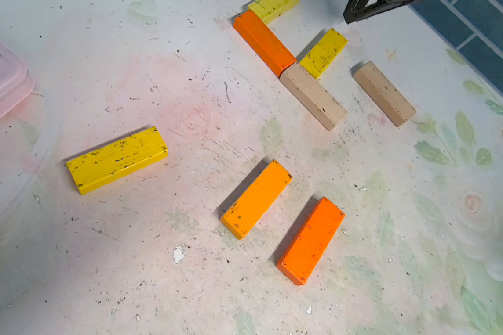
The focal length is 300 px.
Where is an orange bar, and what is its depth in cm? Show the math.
Position in the image: (250, 26)
Edge pixels: (240, 15), (287, 67)
Apparent size = sqrt((287 - 240)^2 + (67 - 15)^2) = 70 px
Actual size: about 8.6 cm
Distance = focal length * actual size / apparent size = 300 * 8.6 / 70 = 36.9 cm
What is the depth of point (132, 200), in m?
0.281
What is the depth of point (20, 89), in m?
0.276
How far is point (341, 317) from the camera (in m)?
0.289
